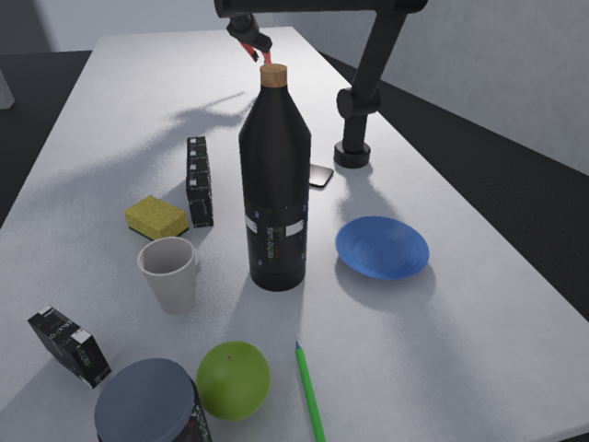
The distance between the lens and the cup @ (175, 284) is 0.493 m.
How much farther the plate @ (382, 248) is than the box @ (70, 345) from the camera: 0.231 m.
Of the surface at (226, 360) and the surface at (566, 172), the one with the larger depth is the surface at (566, 172).
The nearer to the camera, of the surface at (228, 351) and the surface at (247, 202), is the surface at (228, 351).
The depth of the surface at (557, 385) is 0.467 m.
